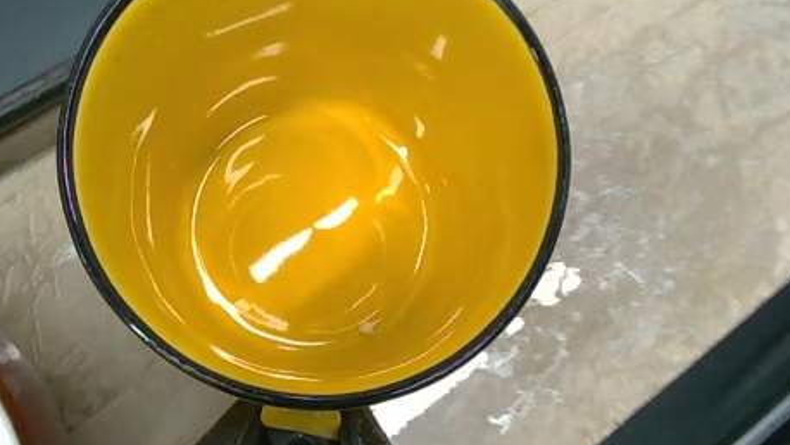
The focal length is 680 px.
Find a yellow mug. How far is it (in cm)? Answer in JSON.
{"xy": [314, 157], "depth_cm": 16.5}
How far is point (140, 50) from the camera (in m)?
0.12
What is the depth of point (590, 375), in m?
0.21
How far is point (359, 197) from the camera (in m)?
0.17
